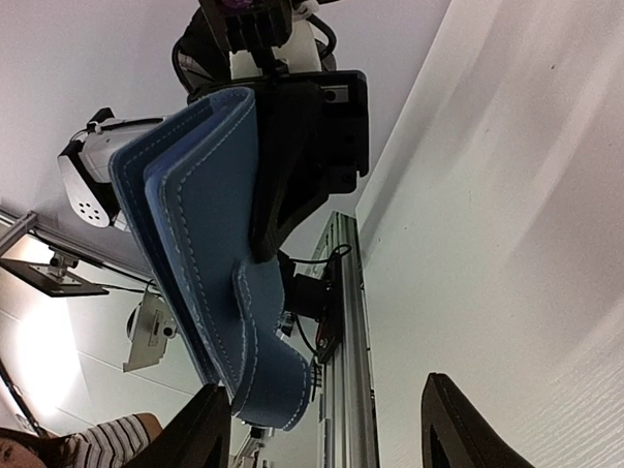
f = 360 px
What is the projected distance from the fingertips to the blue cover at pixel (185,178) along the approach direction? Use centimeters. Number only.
1.7
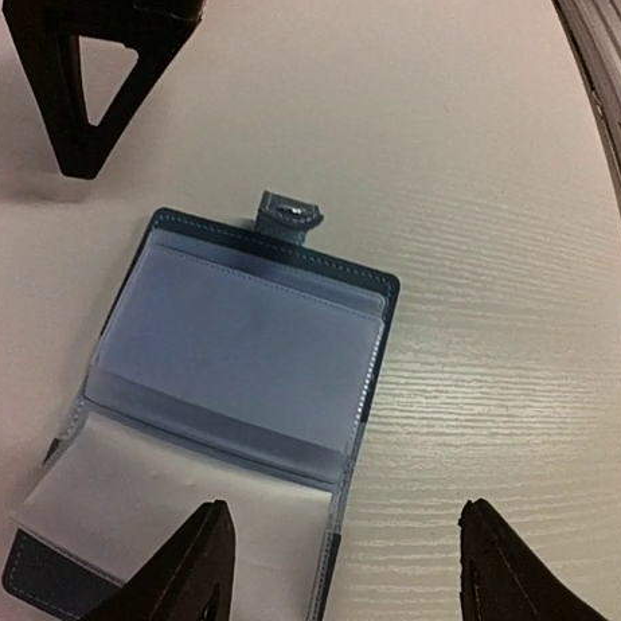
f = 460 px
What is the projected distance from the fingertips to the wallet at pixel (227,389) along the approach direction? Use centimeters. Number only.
6.1
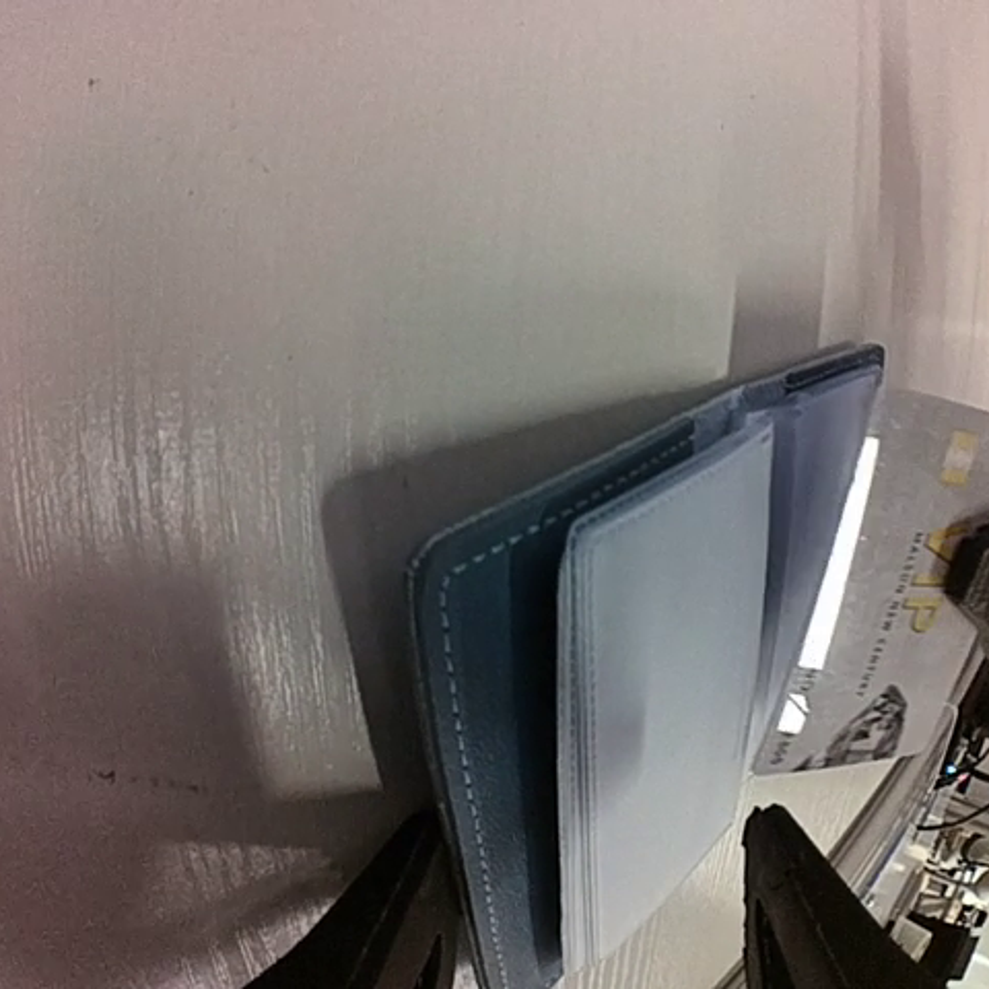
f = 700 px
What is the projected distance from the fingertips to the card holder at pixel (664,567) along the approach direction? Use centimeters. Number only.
2.2
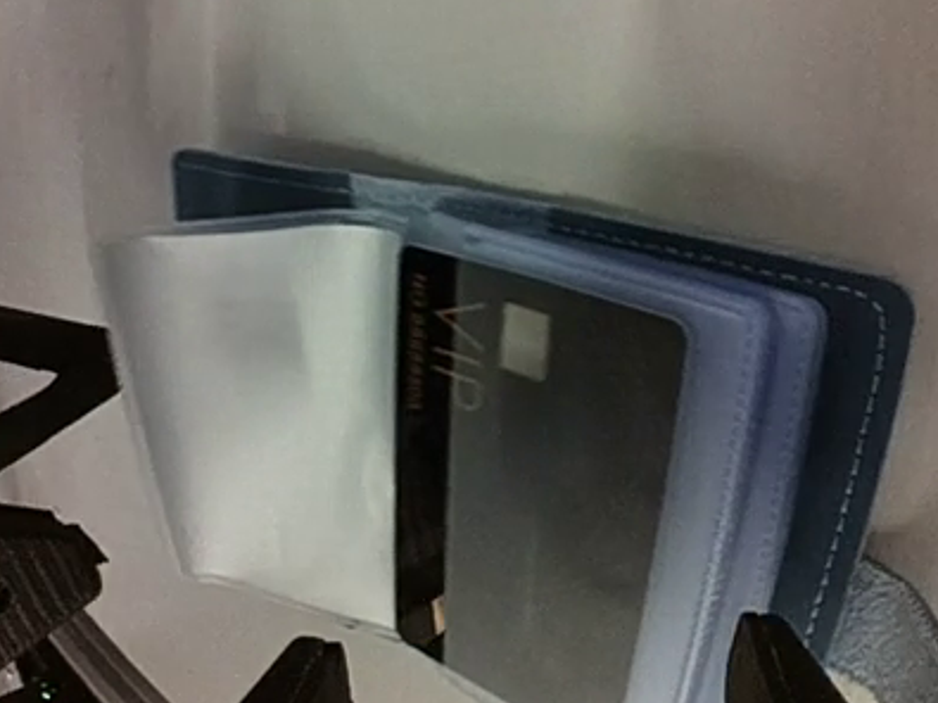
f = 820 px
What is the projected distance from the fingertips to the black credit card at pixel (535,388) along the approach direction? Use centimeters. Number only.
4.0
